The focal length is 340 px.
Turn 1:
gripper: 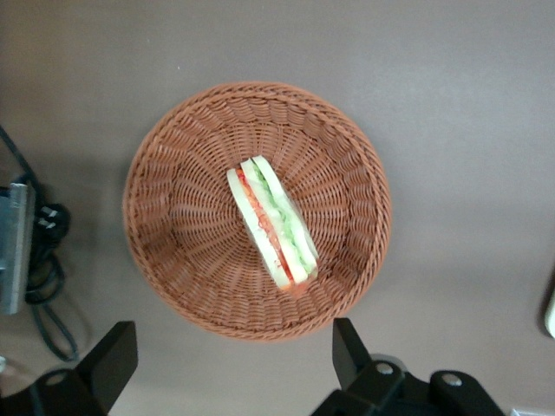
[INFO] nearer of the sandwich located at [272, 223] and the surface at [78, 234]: The sandwich located at [272, 223]
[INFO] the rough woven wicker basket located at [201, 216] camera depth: 41 centimetres
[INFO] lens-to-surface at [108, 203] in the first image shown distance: 42 centimetres
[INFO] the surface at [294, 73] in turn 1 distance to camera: 38 centimetres
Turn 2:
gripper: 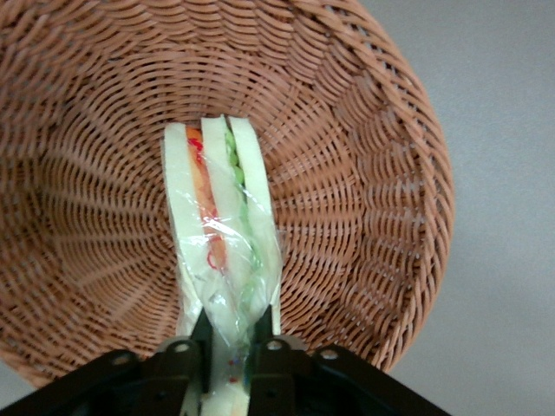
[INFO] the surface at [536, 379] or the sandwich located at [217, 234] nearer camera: The sandwich located at [217, 234]
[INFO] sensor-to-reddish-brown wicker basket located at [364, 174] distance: 21 centimetres
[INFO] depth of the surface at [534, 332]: 26 centimetres
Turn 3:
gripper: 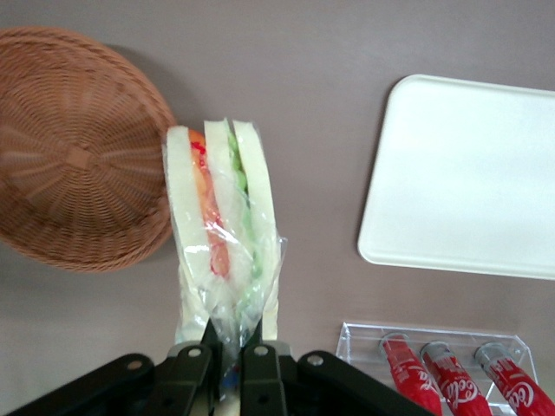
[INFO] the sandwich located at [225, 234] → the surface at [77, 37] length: 34 centimetres
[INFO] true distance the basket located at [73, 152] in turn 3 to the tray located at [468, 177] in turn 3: 53 centimetres
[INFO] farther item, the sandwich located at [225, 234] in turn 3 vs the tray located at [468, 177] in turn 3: The tray
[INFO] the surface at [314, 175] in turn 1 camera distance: 39 centimetres
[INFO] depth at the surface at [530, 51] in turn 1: 37 centimetres
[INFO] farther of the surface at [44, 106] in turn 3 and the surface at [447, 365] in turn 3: The surface at [447, 365] in turn 3
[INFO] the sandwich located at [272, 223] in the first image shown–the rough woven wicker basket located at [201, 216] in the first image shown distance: 12 centimetres
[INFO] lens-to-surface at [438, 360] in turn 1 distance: 46 centimetres
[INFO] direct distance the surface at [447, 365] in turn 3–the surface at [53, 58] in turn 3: 68 centimetres
